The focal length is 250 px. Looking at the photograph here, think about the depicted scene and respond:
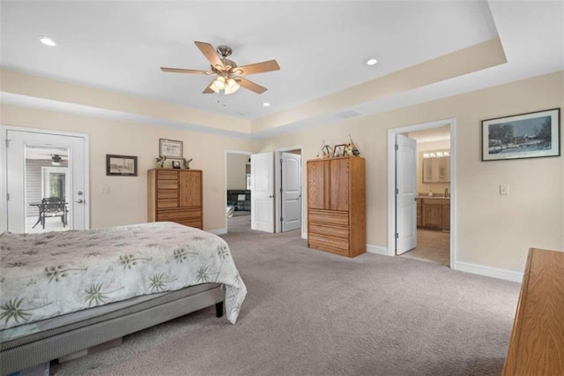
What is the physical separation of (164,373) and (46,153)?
419 centimetres

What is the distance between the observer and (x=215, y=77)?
3596mm

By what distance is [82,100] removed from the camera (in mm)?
3795

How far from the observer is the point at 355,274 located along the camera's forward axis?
11.0 feet

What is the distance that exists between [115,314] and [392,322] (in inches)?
85.7

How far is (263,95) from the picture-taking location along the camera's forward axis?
14.3 feet

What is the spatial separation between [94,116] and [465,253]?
6197 mm

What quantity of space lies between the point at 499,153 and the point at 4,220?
681 centimetres

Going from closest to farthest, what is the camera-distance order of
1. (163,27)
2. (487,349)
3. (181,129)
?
(487,349)
(163,27)
(181,129)

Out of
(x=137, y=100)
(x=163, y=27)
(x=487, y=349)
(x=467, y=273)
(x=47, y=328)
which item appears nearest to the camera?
(x=47, y=328)

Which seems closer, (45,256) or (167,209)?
(45,256)

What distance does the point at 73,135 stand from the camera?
165 inches

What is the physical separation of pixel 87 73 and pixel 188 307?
11.3 feet

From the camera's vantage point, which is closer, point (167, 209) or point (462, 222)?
point (462, 222)

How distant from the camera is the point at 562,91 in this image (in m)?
2.76

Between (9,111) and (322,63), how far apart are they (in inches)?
181

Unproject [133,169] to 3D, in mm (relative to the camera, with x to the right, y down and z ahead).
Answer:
(-2825, -344, 4789)

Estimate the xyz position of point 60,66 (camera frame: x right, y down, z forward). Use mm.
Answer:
(-2842, -1554, 3229)

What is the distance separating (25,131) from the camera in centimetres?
381

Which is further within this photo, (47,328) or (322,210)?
(322,210)

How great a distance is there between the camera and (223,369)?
5.41 ft

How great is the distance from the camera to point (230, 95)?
4.40 metres

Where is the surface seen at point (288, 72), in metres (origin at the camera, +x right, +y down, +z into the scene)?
(0.09, -1.59, 3.48)
